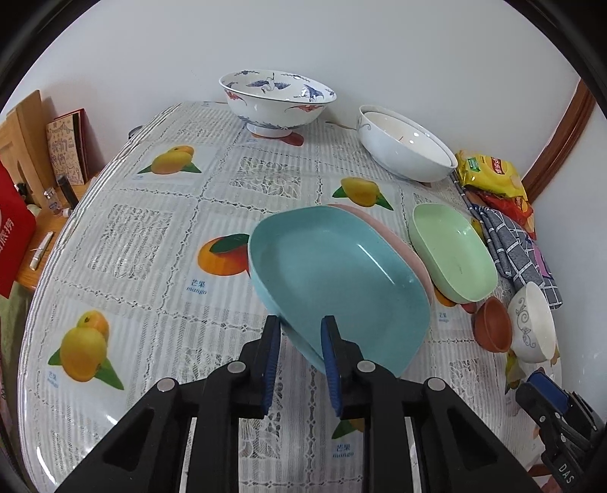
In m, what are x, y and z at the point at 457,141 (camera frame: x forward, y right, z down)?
(0.416, 0.384, -0.299)

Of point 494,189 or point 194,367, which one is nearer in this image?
point 194,367

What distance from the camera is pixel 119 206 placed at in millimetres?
194

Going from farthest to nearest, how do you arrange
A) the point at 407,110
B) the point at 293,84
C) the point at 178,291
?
the point at 407,110 > the point at 293,84 > the point at 178,291

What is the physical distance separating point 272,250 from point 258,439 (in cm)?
13.9

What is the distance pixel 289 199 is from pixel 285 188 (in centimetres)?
2.0

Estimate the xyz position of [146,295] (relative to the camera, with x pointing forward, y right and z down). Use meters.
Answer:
(0.161, -0.126, 0.026)

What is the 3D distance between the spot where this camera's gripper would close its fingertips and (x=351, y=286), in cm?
6.4

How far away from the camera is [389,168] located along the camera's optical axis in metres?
0.329

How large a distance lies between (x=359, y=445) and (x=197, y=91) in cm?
59.3

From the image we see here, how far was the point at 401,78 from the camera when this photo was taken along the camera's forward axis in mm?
323

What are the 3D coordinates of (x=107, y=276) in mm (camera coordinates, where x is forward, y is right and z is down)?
(157, -173, 11)

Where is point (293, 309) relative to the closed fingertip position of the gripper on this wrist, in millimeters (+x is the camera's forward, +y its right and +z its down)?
(21, -4, -5)

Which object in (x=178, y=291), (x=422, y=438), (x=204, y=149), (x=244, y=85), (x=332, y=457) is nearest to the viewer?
(x=422, y=438)

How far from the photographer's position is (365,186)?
288mm

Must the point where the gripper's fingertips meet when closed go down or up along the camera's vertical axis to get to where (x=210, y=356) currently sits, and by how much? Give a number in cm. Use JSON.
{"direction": "down", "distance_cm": 3.3}

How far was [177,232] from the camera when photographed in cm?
19.8

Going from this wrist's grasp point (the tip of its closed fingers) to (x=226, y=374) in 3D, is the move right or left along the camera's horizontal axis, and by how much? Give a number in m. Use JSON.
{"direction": "left", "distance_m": 0.025}

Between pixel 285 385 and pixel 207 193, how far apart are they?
0.203 m

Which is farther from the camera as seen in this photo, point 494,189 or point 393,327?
point 494,189

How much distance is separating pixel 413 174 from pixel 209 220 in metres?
0.297

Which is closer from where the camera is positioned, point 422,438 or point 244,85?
point 422,438

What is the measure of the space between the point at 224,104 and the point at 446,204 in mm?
455

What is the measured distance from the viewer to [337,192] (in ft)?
0.880

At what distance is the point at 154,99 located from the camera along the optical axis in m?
0.339

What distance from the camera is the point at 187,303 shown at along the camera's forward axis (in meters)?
0.168

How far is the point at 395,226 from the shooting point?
273 mm
